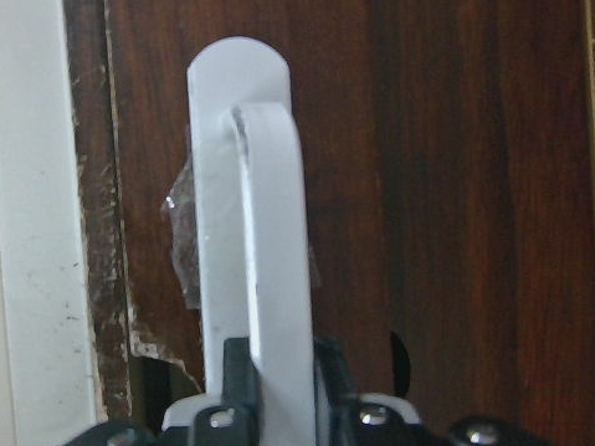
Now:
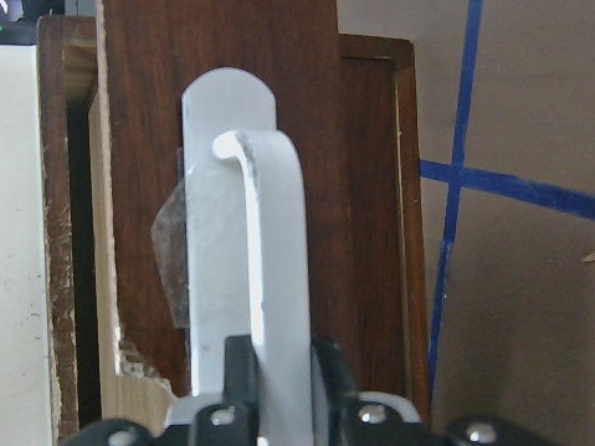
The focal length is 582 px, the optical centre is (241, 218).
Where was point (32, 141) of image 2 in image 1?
[58, 74]
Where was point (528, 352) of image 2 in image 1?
out of view
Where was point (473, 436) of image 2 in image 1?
on the gripper
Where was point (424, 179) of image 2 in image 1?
out of view
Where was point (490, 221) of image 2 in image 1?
out of view
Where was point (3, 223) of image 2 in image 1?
[22, 191]
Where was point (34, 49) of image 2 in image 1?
out of view
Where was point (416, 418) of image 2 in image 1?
on the gripper
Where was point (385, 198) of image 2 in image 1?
[572, 138]
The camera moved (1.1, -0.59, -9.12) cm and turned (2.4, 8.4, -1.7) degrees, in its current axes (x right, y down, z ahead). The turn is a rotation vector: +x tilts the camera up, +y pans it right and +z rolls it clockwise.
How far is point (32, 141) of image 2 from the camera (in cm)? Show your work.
Match in image 1: (58, 74)
Lens distortion: small
Corrected for the turn = (58, 74) rotated by (-2.4, -8.4, 1.7) degrees = (-34, 85)
Shift in x = -34 − 32 = -66 px
Pixels from centre = -34 − 241 = -275 px
Depth = (focal length × move right − pixels from centre × move ahead) / shift = (582 × 1.1 − (-275) × (-9.12)) / (-66) = (640.2 − 2508) / (-66) = -1867.8 / (-66) = 28.3 cm
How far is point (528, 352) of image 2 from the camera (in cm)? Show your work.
Match in image 1: out of view, so can't triangulate
Depth by eye ≈ 26.7 cm
